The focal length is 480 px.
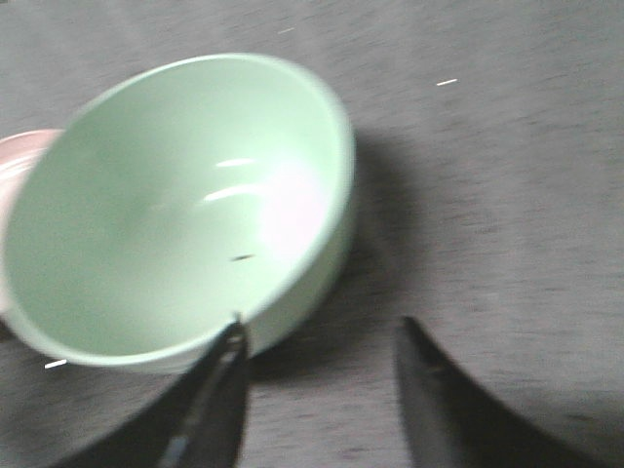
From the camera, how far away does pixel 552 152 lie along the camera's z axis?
0.30 metres

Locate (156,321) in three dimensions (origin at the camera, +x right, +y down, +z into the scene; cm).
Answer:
(-9.2, 5.6, 27.8)

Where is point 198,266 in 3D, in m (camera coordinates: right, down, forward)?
(-0.077, 0.028, 0.315)

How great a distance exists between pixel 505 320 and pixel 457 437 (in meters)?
0.20

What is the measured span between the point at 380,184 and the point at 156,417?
10.58 inches

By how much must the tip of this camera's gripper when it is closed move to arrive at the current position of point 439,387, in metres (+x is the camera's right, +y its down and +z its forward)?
(0.020, -0.004, -0.036)

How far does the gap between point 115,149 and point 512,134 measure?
263 millimetres

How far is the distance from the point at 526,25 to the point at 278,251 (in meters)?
0.27

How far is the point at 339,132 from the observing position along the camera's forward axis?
237 mm

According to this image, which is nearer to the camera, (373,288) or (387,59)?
(373,288)

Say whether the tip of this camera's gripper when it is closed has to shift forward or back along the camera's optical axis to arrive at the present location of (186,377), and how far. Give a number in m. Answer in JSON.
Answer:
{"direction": "back", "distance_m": 0.029}

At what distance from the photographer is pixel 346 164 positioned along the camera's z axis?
0.727ft

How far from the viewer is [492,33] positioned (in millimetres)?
384

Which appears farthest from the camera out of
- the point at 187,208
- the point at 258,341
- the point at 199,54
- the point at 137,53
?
the point at 137,53

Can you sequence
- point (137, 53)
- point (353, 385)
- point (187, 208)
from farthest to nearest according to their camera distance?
1. point (137, 53)
2. point (187, 208)
3. point (353, 385)

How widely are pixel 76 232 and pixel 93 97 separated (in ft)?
0.85

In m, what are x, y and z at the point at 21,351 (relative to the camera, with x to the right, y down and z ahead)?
(-0.202, 0.088, 0.331)

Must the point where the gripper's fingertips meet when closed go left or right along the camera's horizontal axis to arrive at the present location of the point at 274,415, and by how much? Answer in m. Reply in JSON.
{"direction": "left", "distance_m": 0.023}

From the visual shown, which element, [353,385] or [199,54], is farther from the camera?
[199,54]

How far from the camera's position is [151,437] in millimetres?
71

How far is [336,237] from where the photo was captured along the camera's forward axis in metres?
0.21

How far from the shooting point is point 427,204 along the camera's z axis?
30.9cm

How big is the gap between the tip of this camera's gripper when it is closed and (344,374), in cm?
15.3

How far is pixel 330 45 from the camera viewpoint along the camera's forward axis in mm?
435

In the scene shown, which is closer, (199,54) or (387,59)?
(387,59)

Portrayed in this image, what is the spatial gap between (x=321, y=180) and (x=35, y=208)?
0.542ft

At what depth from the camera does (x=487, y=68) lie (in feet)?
1.19
